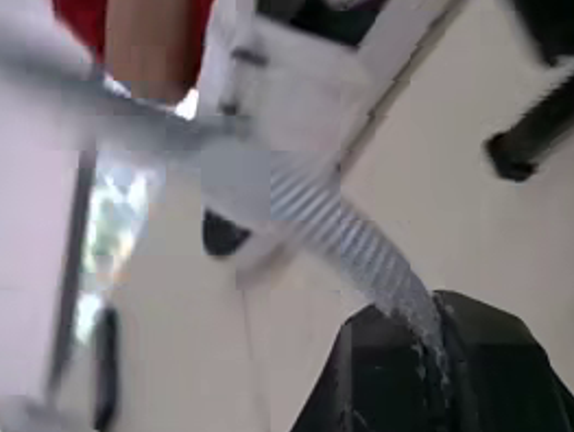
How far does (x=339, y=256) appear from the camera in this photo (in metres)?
0.082

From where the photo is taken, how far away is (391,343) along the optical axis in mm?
76

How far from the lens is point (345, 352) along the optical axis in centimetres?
7.5

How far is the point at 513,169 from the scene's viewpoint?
212 mm

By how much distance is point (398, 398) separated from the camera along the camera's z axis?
7.0 cm

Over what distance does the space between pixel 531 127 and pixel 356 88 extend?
0.184 metres

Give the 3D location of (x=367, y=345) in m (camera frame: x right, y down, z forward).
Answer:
(0.007, 0.012, 0.076)

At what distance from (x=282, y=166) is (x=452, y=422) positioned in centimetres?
2.9

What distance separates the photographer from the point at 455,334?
76 millimetres

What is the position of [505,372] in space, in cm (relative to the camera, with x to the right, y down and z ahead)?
(1.8, 1.3, 7.1)

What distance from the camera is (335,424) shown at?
0.068 m

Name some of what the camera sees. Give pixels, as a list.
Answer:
- white ribbed strap [295, 223]

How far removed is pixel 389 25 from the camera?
365 mm
